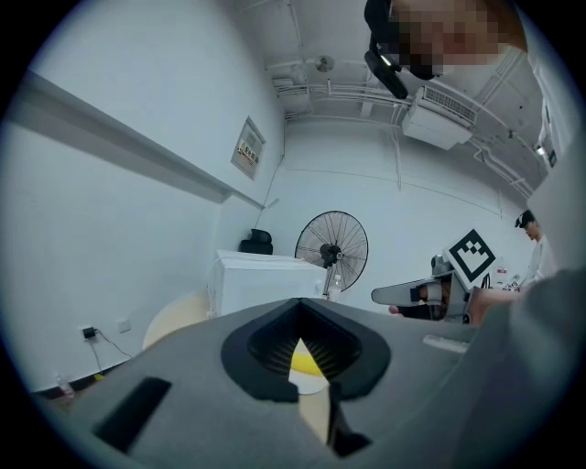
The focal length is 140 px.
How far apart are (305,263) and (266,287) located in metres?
0.302

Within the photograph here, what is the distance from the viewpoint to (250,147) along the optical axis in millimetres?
1347

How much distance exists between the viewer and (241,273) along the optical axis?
398mm

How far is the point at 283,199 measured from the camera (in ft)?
6.294

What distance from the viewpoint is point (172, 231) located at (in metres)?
0.815

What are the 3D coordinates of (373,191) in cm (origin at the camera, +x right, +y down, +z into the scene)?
(103.7, -54.5, 168.7)

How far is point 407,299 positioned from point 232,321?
221mm

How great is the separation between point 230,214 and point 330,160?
153.6 cm

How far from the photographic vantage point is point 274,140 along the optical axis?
5.703ft

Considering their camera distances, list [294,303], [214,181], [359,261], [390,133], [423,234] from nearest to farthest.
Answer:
[294,303], [214,181], [359,261], [423,234], [390,133]

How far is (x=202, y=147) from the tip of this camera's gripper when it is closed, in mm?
1143

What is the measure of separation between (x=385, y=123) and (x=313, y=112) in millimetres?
1137

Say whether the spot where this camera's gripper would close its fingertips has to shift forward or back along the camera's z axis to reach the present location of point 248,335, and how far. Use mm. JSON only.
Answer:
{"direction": "back", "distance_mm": 51}

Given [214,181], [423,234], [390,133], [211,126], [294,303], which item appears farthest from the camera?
[390,133]

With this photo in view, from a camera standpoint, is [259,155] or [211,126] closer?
[211,126]

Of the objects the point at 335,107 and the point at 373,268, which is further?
the point at 335,107

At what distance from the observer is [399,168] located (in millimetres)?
1621

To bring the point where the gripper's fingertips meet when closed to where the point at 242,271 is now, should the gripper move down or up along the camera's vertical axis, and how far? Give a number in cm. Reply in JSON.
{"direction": "down", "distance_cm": 6.7}

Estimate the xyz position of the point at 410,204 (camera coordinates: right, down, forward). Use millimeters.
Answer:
(1573, -379, 1567)

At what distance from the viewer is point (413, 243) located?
1519 mm

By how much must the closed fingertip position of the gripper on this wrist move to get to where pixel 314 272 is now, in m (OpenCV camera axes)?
(0.073, 0.124, 0.482)

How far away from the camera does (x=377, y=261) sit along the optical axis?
159.9cm

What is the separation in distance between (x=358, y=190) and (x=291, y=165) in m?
1.035

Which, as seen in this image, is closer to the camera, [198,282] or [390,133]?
[198,282]

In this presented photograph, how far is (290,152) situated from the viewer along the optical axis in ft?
6.509

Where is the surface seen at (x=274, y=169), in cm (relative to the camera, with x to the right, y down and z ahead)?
(-32.0, -91.9, 192.2)

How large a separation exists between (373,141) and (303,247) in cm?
195.1
